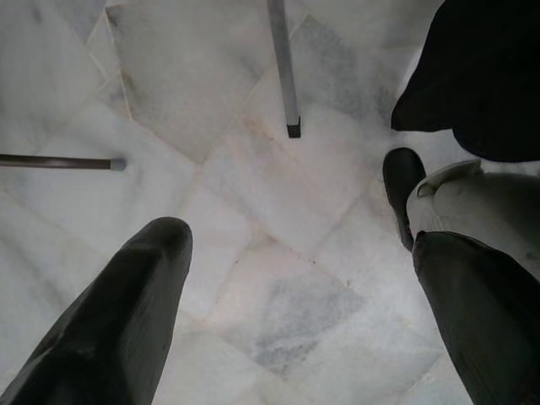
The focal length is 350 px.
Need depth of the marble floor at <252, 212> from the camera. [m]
about 0.65m

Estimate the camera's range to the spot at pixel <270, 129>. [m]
about 0.62m

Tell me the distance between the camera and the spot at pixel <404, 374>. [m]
about 0.67m

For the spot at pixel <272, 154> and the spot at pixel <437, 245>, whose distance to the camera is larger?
the spot at pixel <272, 154>

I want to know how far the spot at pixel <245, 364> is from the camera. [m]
about 0.71m

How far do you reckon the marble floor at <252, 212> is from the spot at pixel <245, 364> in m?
about 0.32m

